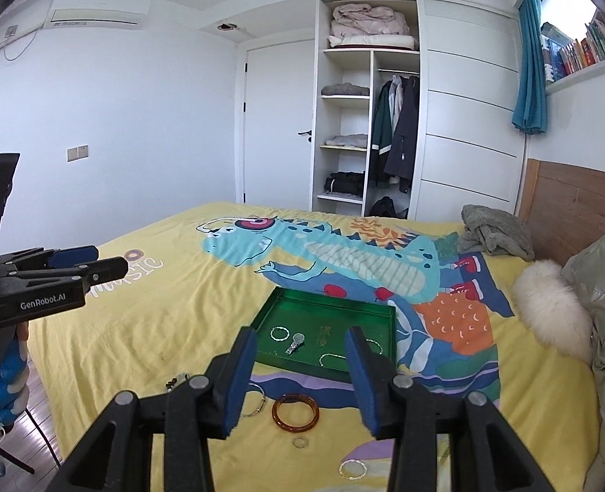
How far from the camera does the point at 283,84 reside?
7.144 ft

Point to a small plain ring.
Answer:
(299,442)

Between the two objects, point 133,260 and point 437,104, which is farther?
point 437,104

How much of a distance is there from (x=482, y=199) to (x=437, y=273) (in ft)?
3.185

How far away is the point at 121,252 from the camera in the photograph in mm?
871

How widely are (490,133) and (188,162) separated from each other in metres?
2.404

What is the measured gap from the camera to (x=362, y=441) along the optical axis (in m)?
0.302

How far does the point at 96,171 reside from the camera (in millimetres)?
1365

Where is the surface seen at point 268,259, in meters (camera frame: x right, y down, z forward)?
(-0.112, 0.045, 0.843)

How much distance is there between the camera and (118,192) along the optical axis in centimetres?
158.2

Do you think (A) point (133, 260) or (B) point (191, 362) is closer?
(B) point (191, 362)

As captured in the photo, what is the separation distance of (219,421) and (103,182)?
204.6 cm

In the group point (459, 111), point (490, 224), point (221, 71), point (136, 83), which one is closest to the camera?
point (490, 224)

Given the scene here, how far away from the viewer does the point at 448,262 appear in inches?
32.52

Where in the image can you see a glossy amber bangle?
(295, 413)

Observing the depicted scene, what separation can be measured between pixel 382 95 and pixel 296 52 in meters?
1.124

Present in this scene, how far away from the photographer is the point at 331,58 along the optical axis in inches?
62.69

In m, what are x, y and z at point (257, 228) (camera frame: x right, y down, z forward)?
(-0.198, -0.077, 1.128)

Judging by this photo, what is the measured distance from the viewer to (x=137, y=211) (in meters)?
1.779

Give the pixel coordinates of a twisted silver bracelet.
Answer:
(352, 469)
